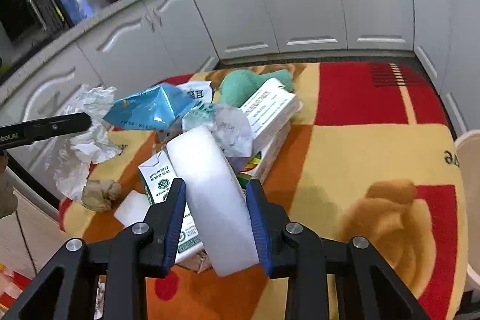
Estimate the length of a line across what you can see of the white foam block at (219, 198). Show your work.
Actual span ≈ 3.0 cm
Edges: (189, 210), (241, 190)
Span in the image = √((241 − 189)² + (210 − 190)²) = 56 px
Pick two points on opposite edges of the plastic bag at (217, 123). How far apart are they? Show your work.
Actual span ≈ 5.9 cm
Edges: (192, 108), (252, 144)
Span in the image = √((252 − 192)² + (144 − 108)²) = 70 px
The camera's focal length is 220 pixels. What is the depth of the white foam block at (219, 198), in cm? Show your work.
Depth = focal length × actual span ÷ span in the image = 220 × 3.0 ÷ 56 = 11.8 cm
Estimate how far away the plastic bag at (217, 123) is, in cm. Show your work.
Depth = focal length × actual span ÷ span in the image = 220 × 5.9 ÷ 70 = 18.5 cm
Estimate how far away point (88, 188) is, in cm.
25.4
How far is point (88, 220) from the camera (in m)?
0.27
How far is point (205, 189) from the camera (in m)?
0.12
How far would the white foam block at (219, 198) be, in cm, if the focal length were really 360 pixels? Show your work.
Depth = focal length × actual span ÷ span in the image = 360 × 3.0 ÷ 56 = 19.3 cm
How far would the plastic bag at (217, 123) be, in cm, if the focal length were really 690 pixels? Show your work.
Depth = focal length × actual span ÷ span in the image = 690 × 5.9 ÷ 70 = 58.2 cm
